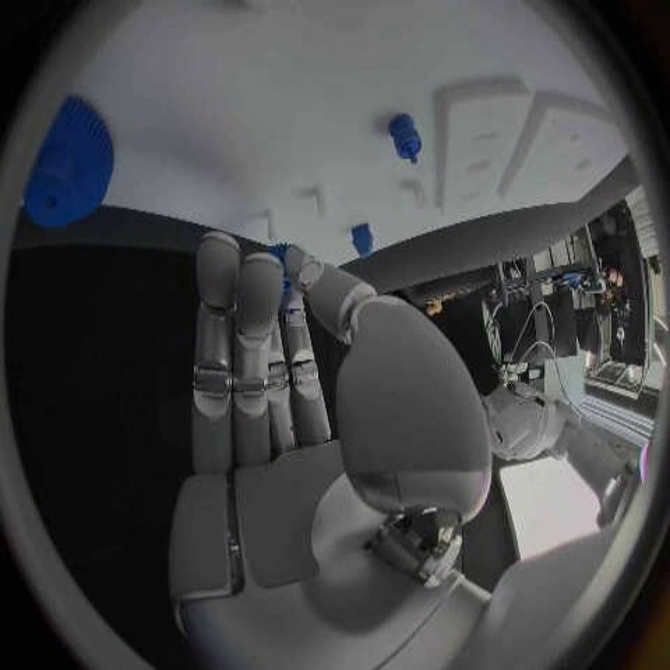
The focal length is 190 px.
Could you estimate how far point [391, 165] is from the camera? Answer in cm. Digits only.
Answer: 10.2
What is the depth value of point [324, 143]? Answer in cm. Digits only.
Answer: 8.2
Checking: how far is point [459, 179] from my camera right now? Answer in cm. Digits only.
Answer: 10.5
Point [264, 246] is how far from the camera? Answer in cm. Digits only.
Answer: 17.9
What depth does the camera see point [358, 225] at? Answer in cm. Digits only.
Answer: 17.5
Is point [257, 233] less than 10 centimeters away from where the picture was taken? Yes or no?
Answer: No.
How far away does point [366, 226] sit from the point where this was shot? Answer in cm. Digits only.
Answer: 17.2
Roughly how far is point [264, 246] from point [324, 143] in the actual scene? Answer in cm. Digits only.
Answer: 11.7
